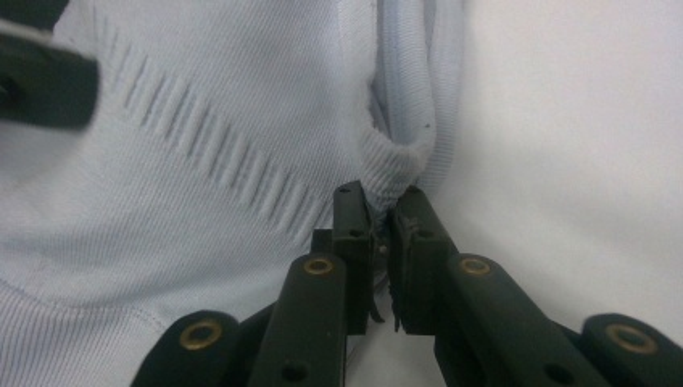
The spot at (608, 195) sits twelve centimetres from the camera.
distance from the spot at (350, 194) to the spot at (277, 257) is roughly four centimetres
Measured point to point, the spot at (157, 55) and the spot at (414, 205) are eleven centimetres apart.
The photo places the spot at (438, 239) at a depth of eight centimetres.
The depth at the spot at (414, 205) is nine centimetres.
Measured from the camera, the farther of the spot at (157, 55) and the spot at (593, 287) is the spot at (157, 55).
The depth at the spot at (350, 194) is ten centimetres.
